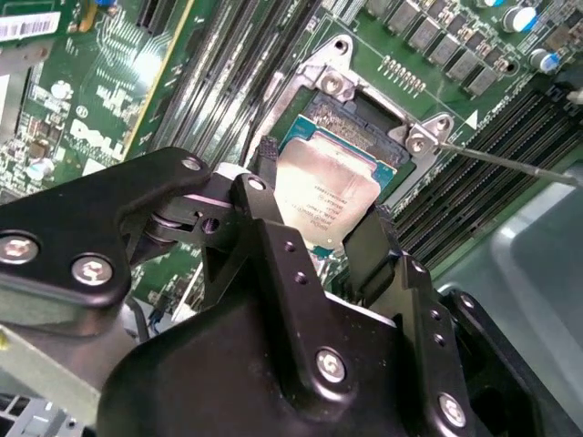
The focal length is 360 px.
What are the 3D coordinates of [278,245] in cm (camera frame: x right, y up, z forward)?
(-0.3, -0.7, 8.3)

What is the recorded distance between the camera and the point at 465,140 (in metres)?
0.16

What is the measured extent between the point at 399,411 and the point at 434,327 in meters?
0.03

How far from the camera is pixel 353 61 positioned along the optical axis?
0.483 feet

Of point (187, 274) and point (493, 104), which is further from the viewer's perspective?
point (187, 274)

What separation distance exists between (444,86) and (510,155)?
0.151ft

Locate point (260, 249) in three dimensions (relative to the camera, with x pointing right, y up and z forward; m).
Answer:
(-0.007, -0.008, 0.082)

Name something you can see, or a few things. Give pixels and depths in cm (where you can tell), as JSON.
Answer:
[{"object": "cpu", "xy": [332, 195], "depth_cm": 14.5}, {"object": "thin wire lever", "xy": [510, 163]}, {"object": "open socket", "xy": [342, 124], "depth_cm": 15.8}]

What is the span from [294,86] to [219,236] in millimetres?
79

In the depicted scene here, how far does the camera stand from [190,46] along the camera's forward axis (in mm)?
136

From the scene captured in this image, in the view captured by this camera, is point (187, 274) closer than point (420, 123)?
No

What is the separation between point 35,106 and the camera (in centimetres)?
16.6

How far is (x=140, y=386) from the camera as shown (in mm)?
51

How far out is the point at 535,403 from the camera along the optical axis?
82 mm

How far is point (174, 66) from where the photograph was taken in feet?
0.43

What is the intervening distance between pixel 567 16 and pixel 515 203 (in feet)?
0.27

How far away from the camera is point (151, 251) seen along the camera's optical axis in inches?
3.97

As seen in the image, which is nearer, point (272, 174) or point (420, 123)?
point (272, 174)
